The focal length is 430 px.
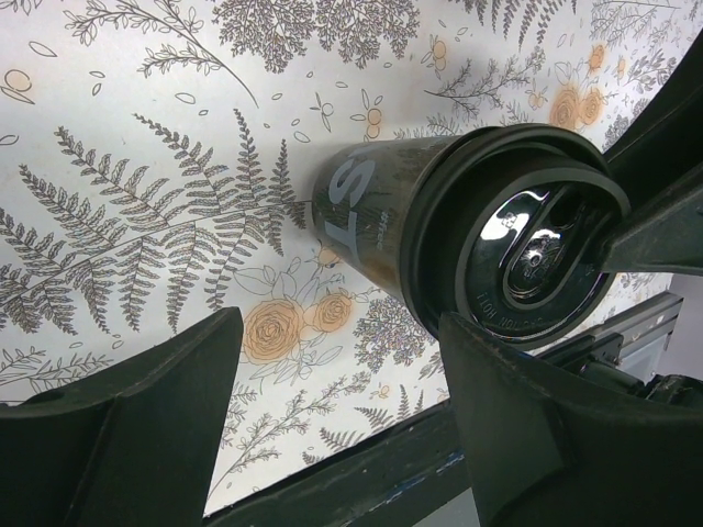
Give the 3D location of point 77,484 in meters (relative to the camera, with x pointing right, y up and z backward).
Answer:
(-0.038, -0.031, -0.061)

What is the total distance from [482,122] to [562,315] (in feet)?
0.560

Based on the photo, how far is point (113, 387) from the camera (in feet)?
0.260

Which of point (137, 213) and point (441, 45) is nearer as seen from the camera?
point (137, 213)

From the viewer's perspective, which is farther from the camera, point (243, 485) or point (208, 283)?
point (243, 485)

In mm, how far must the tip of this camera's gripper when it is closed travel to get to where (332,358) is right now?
138

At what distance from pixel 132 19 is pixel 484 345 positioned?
176mm

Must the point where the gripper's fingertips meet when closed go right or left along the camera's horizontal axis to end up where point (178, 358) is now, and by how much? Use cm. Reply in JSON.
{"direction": "left", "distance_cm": 3.5}

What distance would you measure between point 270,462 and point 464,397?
0.201 meters

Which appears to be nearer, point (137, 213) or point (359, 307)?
point (137, 213)

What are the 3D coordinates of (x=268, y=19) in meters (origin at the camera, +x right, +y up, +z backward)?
(-0.034, 0.114, -0.195)

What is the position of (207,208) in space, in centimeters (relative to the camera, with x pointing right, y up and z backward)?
(-6.5, 2.8, -20.5)

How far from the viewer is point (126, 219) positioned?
187 millimetres

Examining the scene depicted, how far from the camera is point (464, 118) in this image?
0.285 meters

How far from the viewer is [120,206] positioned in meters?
0.184

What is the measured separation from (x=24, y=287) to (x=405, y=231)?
6.06 inches

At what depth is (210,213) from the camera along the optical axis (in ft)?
0.679

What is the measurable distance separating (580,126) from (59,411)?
417 mm

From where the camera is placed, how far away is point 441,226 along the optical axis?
14.6 centimetres

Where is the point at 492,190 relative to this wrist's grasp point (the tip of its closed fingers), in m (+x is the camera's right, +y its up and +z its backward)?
(0.049, 0.042, 0.014)

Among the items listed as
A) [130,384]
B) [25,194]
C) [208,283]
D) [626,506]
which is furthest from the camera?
[208,283]

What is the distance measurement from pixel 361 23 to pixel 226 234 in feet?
0.426

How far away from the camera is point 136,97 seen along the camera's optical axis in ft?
0.575

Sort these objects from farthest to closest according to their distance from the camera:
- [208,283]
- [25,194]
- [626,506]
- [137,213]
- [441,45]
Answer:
1. [441,45]
2. [208,283]
3. [137,213]
4. [25,194]
5. [626,506]

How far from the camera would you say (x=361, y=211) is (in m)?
0.180

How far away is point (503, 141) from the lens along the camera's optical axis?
0.465ft

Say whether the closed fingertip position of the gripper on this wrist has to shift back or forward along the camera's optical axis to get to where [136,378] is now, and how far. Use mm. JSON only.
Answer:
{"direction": "back", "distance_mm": 65}
